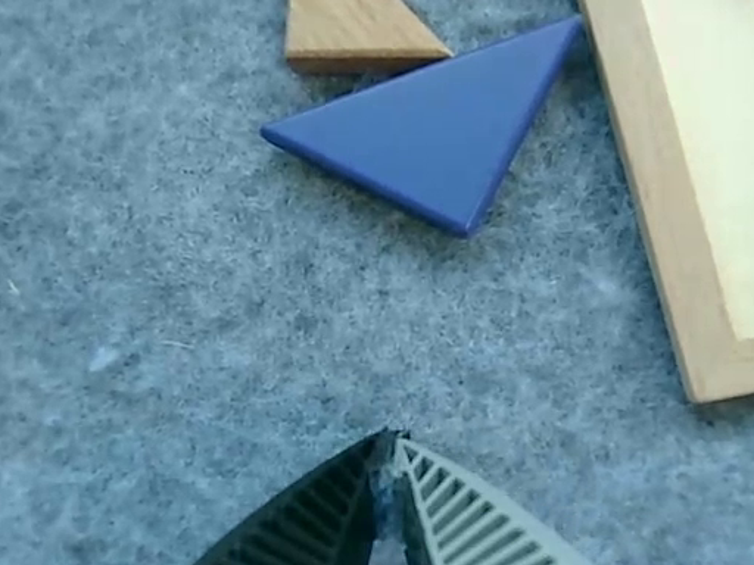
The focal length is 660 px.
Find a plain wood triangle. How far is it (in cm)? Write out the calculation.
Location: (352, 33)
Edges: (286, 36), (436, 36)
Span in pixels = 436 - 286 = 150 px
True span ~ 3.0 cm
Distance from the camera = focal length * true span / span in pixels = 660 * 3.0 / 150 = 13.2 cm
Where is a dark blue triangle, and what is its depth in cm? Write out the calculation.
Location: (433, 131)
Edges: (418, 68), (476, 227)
Span in pixels = sqrt((476 - 418)**2 + (227 - 68)**2) = 169 px
True span ~ 3.3 cm
Distance from the camera = focal length * true span / span in pixels = 660 * 3.3 / 169 = 12.9 cm
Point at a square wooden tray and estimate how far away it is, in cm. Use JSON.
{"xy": [660, 190], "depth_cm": 12.4}
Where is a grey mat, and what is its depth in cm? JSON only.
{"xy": [139, 296], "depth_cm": 14.1}
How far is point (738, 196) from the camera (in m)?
0.126
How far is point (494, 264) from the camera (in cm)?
13.4
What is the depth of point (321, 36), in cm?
13.1
